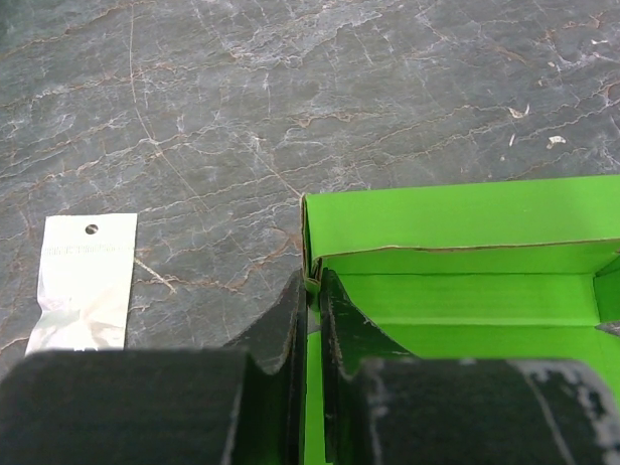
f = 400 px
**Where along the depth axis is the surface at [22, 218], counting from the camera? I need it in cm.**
21.3 centimeters.

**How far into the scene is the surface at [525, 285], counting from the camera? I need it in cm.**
17.3 centimeters.

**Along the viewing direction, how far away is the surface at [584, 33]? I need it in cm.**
22.6 centimeters.

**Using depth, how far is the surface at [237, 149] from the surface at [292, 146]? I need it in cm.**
3.0 centimeters.

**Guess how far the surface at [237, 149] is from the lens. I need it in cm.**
21.7 centimeters.

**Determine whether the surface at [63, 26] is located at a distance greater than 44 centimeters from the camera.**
No.

